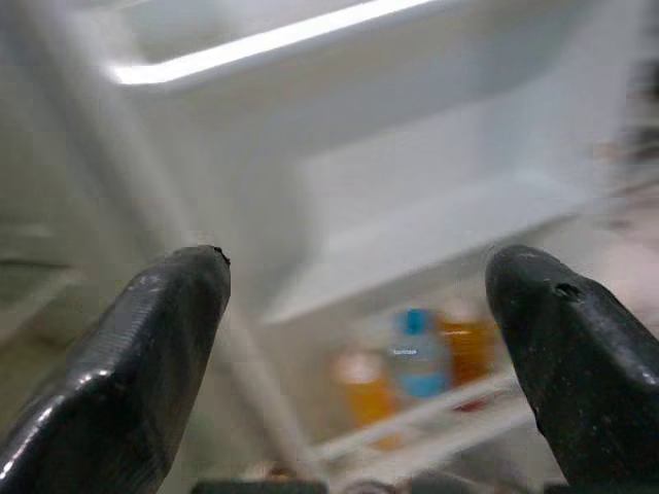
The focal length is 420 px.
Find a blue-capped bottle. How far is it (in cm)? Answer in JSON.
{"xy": [419, 357], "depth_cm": 48.9}
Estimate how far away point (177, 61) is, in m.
0.24
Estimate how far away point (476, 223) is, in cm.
41.3
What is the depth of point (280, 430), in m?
0.41
